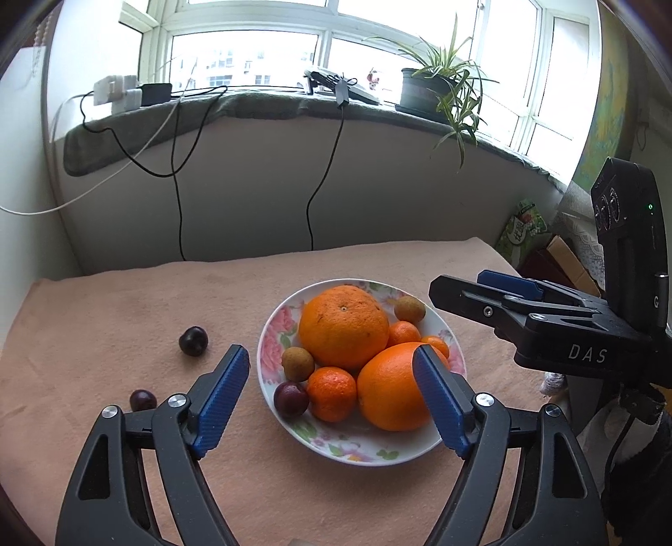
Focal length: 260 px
Is it the spot at 339,234 or the spot at 211,393 that's closer to the camera? Answer in a sentence.

The spot at 211,393 is the nearer one.

Which is further into the scene, the spot at 244,351 or the spot at 365,320? Answer in a sentence.

I'd go with the spot at 365,320.

For my depth test, please say which of the spot at 498,92 and the spot at 459,173 is the farther object. Answer in a sentence.

The spot at 498,92 sits farther back.

